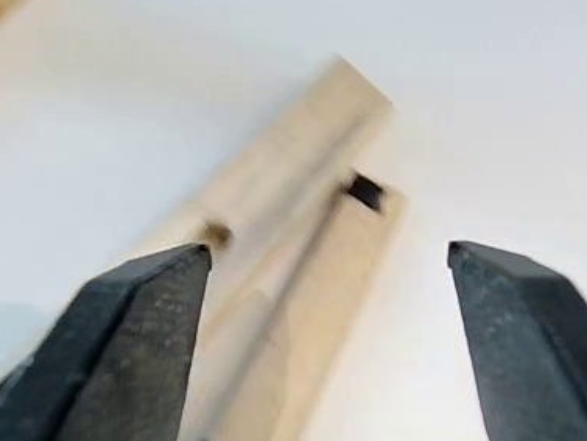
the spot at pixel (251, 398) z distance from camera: 13.7 cm
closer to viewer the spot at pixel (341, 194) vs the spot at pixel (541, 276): The spot at pixel (541, 276)
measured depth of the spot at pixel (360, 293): 16.0 cm
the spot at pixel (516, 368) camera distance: 6.7 cm
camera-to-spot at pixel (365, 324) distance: 16.6 cm
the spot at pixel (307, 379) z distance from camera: 14.2 cm
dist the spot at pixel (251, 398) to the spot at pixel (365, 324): 4.9 cm
